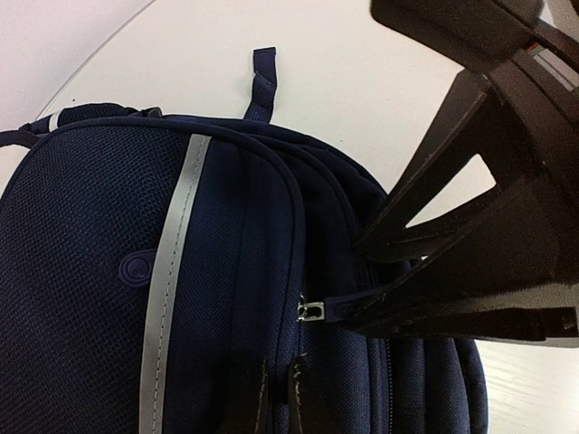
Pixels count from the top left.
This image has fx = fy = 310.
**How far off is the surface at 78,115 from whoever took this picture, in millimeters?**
171 mm

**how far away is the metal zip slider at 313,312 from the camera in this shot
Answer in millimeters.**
107 mm

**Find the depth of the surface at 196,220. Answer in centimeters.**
11.3 cm

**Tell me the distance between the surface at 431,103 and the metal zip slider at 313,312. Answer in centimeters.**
24.0 cm

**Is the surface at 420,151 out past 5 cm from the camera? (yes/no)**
yes

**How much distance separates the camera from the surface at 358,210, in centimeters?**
13.9 cm

